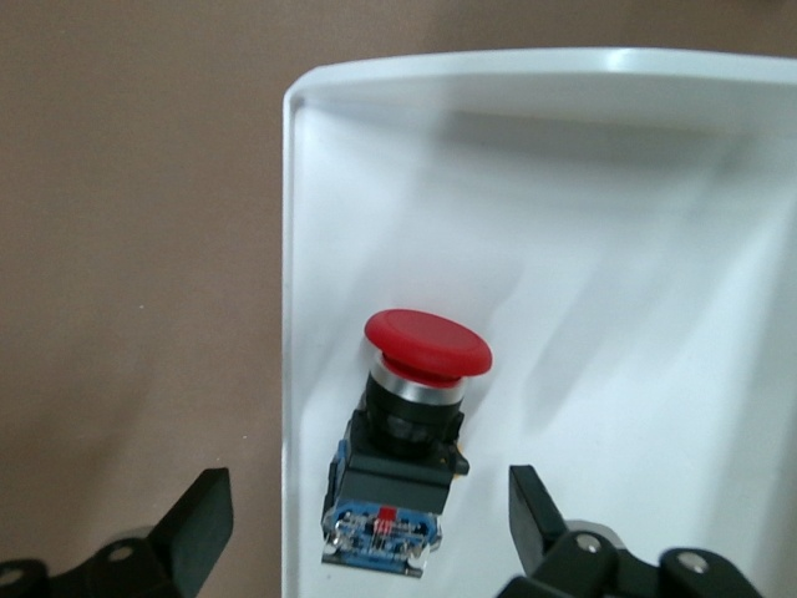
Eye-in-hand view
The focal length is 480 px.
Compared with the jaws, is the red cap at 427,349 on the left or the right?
right

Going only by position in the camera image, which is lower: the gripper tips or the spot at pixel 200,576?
the spot at pixel 200,576

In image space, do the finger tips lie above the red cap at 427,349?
no

